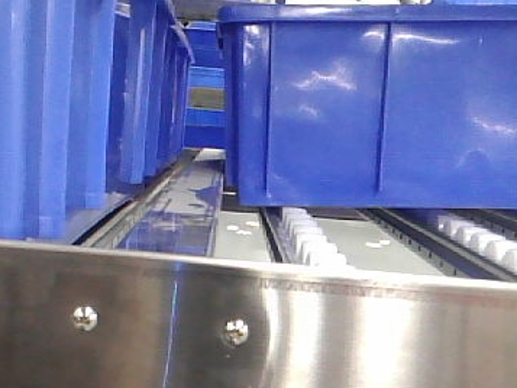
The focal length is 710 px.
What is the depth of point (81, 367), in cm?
26.4
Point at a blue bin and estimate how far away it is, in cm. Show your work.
Position in the image: (414, 104)
Edges: (443, 206), (444, 7)
Apparent size = sqrt((444 - 443)**2 + (206 - 7)**2) = 199 px
Physical size ~ 16.8 cm
Distance from the camera = focal length * physical size / apparent size = 710 * 16.8 / 199 = 59.9 cm
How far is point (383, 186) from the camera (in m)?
0.635
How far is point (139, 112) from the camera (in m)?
0.594
